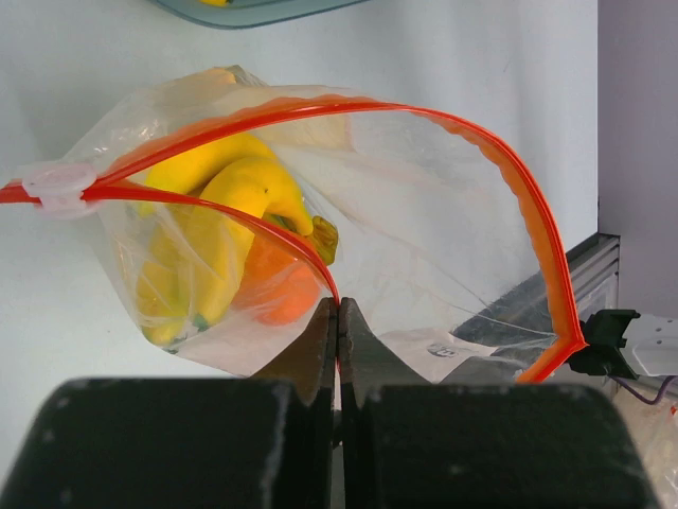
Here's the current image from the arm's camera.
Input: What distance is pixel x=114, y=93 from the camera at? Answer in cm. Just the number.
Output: 27.2
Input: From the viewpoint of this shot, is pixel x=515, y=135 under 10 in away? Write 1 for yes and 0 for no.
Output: 0
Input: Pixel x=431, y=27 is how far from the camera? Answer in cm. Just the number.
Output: 43.0
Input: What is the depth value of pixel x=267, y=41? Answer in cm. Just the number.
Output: 32.9
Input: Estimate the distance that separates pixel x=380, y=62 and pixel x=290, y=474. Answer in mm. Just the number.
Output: 416
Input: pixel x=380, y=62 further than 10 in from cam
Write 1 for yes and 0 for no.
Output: 1
